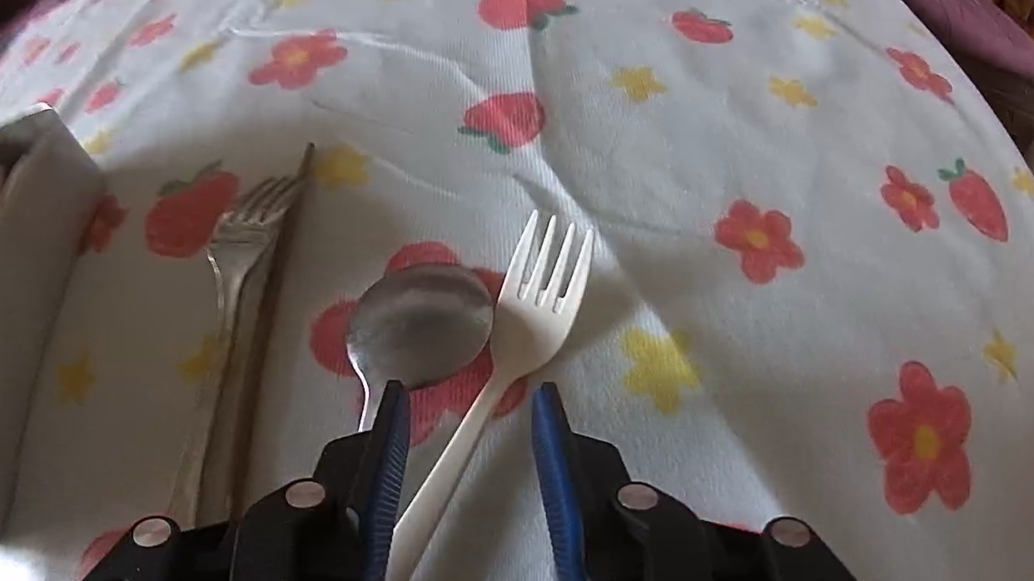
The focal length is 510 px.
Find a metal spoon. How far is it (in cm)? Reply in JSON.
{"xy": [420, 322], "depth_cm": 15.4}
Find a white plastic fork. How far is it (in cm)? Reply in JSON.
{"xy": [531, 326], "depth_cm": 15.4}
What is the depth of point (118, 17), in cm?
36.3
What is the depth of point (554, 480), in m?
0.089
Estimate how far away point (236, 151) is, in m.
0.218
